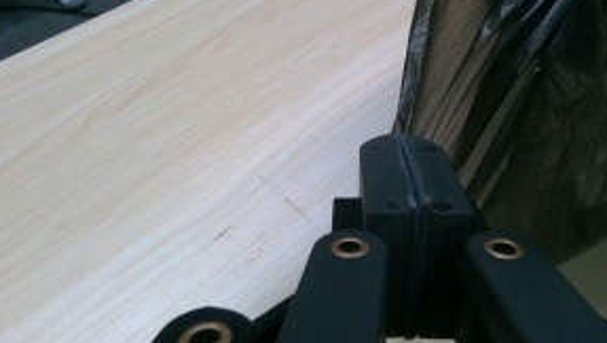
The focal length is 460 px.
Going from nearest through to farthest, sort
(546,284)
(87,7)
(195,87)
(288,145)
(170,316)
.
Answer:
1. (546,284)
2. (170,316)
3. (288,145)
4. (195,87)
5. (87,7)

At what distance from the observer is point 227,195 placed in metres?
0.30

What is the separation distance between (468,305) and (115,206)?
0.28m

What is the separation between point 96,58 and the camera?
39.1 centimetres

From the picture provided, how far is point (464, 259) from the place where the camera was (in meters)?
0.07

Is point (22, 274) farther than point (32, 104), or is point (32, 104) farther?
point (32, 104)

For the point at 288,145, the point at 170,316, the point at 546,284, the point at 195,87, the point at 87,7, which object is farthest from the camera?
the point at 87,7

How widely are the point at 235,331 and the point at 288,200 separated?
0.24 m

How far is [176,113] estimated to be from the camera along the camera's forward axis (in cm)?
34.9

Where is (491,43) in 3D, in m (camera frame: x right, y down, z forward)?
(0.056, -0.038, 0.129)

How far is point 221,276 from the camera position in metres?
0.27

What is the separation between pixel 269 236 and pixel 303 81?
132mm

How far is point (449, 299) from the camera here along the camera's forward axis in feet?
0.27

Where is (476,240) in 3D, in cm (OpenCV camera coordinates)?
(2.8, 1.1, 7.2)

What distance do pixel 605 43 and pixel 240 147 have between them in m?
0.27

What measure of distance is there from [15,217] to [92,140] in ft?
0.22

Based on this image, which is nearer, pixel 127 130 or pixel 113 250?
pixel 113 250

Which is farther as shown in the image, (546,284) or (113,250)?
(113,250)

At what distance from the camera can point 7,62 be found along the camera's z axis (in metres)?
0.40

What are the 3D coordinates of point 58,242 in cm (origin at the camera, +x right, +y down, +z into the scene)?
(-14.6, 4.2, 29.6)

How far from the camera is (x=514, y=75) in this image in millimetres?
116

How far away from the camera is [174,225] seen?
296 mm

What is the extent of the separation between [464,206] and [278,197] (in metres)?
0.23
